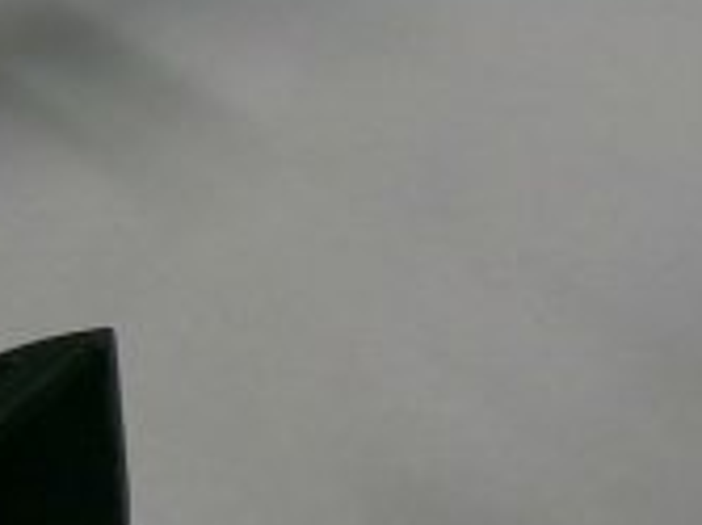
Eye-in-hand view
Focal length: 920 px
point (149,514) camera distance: 21.5 centimetres
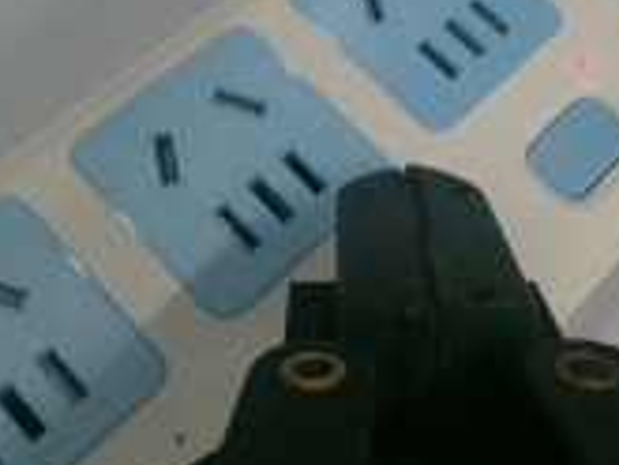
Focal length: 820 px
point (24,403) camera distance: 10.2 centimetres
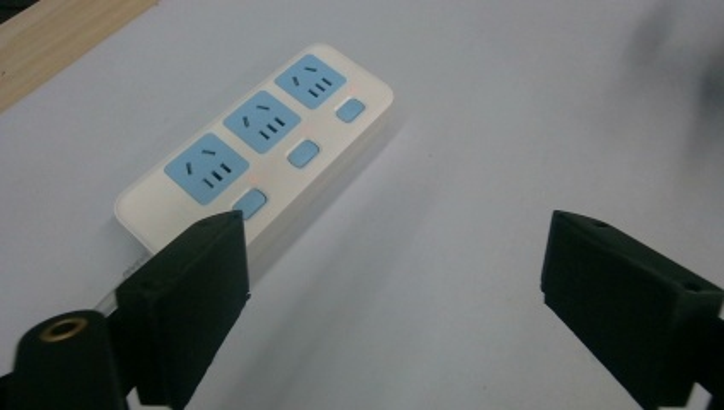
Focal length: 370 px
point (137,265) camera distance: 20.8 centimetres
